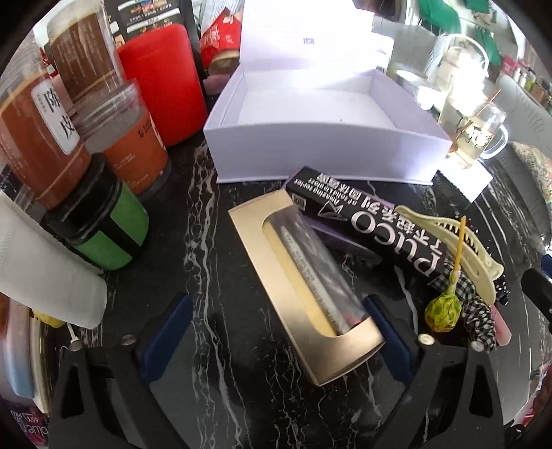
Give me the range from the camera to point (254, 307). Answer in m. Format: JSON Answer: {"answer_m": 0.132}
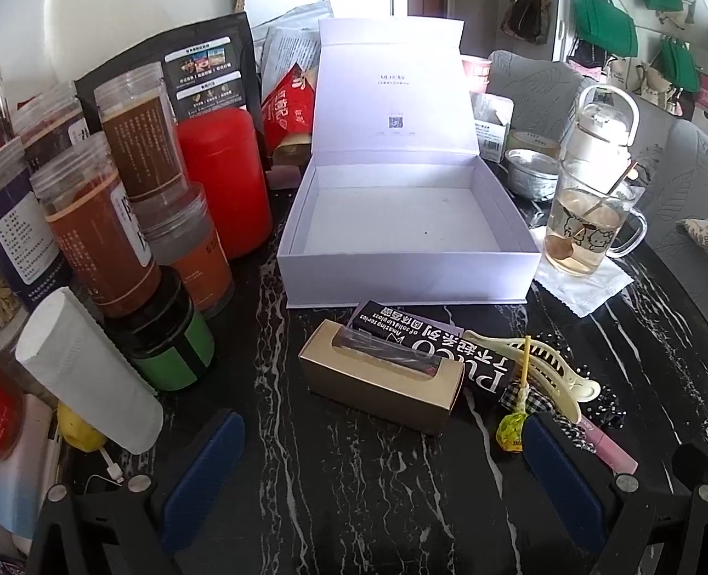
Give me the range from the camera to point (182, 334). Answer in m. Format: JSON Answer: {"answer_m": 0.221}
